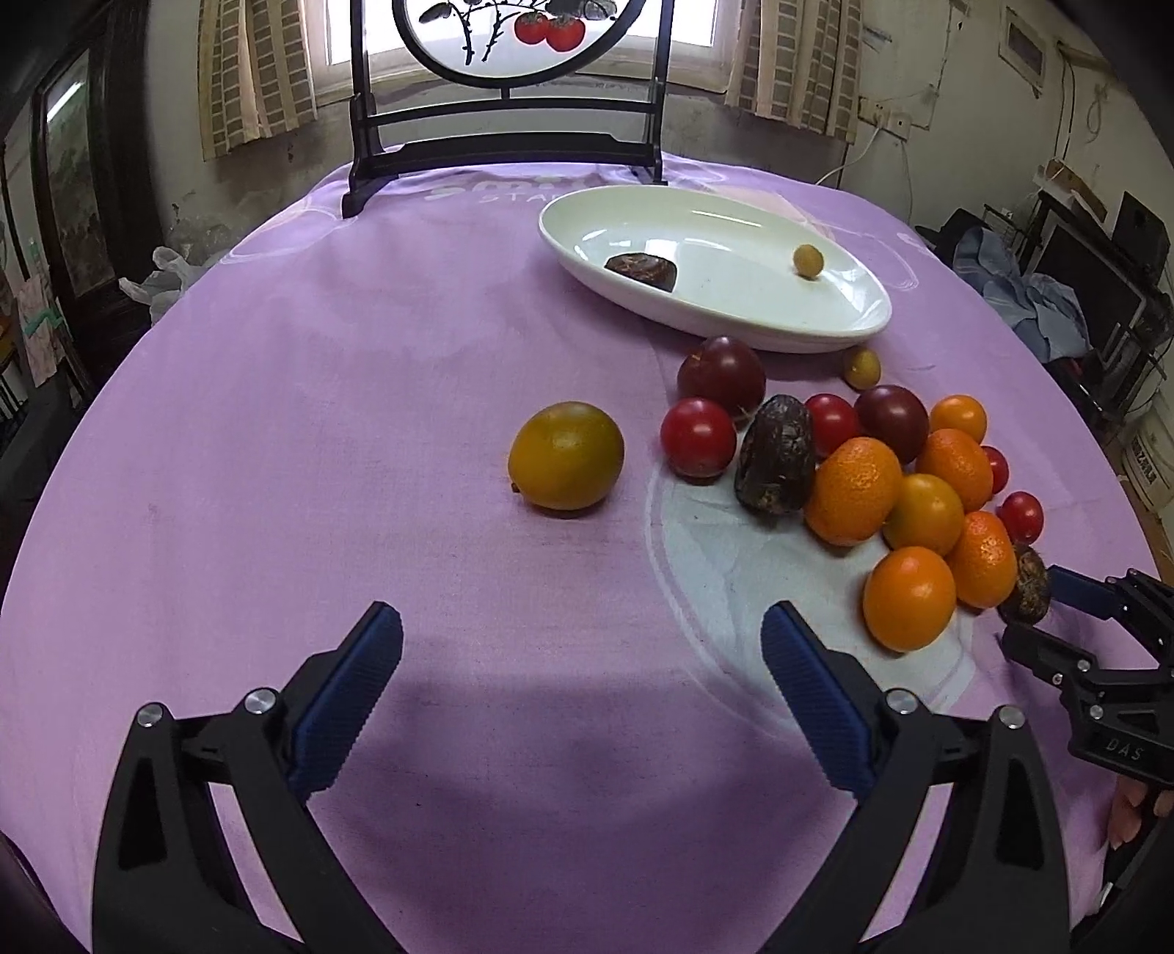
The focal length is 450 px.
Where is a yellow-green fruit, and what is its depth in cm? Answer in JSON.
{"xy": [567, 456], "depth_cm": 14.5}
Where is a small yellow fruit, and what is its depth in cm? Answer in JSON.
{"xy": [808, 261], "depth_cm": 28.2}
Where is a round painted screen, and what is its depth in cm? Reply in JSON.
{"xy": [507, 140], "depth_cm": 40.6}
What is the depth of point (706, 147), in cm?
87.8
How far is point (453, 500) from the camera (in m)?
0.166
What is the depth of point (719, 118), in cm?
80.6
